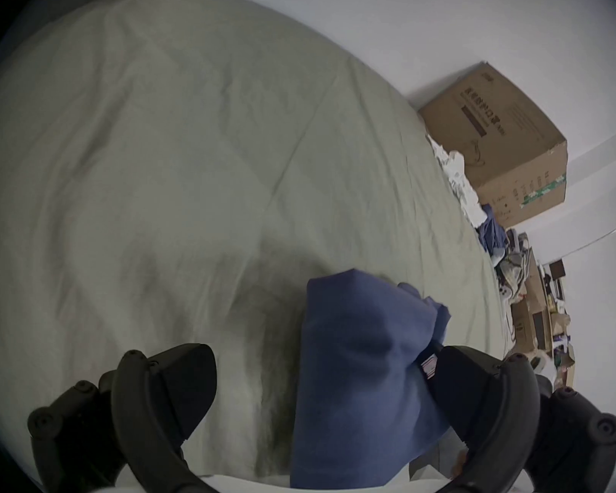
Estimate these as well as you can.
Can you tell how far point <175, 339> is from the camera?
1) 22.2 cm
2) 5.0 cm
3) 10.5 cm
3) 10.5 cm

How far is point <166, 179> from where the picture was taken?
1) 13.4 cm
2) 7.1 cm
1) 13.4 cm

Seen from the camera, which is farther off, point <158, 127> or point <496, 233>?
1) point <158, 127>
2) point <496, 233>
2) point <496, 233>

